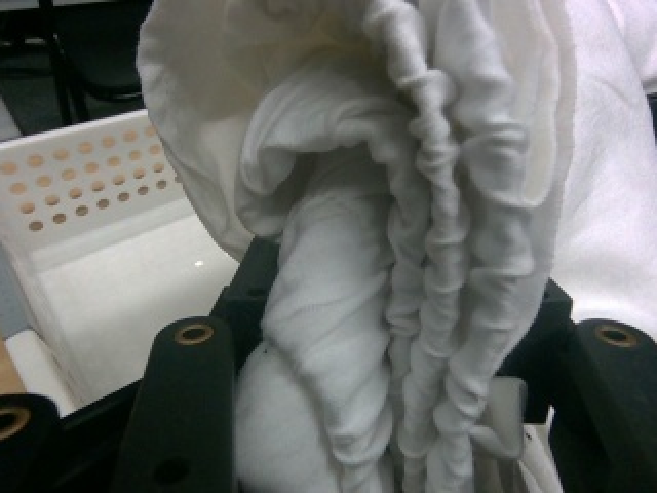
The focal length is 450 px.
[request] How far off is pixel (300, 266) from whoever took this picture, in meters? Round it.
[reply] 0.08
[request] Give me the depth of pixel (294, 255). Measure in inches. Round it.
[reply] 3
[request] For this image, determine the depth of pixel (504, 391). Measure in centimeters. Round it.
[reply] 7
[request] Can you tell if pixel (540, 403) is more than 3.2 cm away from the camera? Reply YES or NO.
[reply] YES
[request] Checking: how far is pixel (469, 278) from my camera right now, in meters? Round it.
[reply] 0.06
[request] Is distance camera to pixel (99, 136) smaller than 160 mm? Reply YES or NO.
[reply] NO
